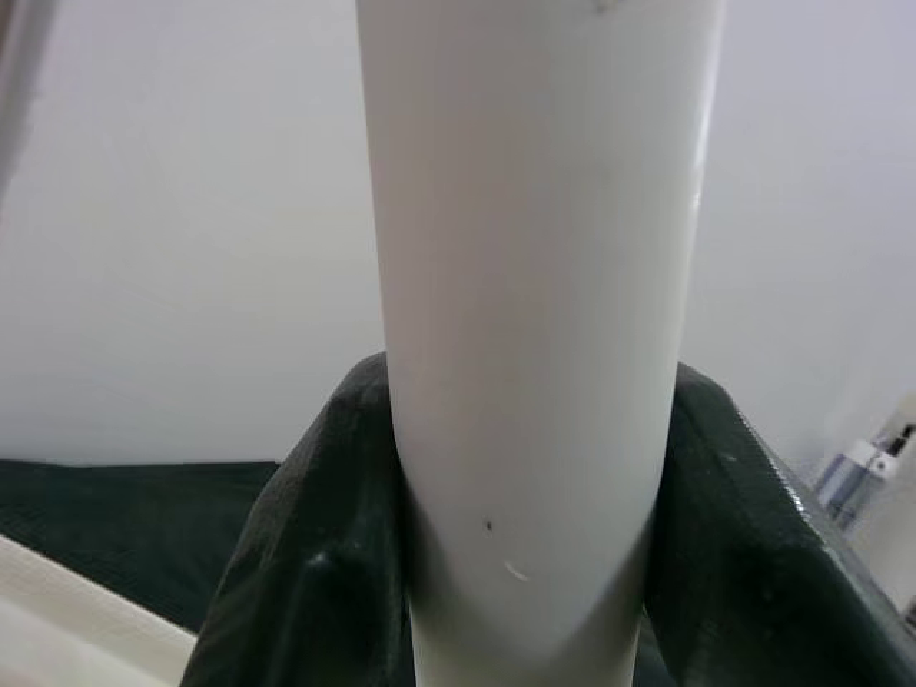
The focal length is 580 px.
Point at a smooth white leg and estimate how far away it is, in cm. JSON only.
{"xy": [580, 304], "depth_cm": 5.5}
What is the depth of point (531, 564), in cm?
6.3
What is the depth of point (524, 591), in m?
0.064
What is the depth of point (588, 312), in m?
0.055
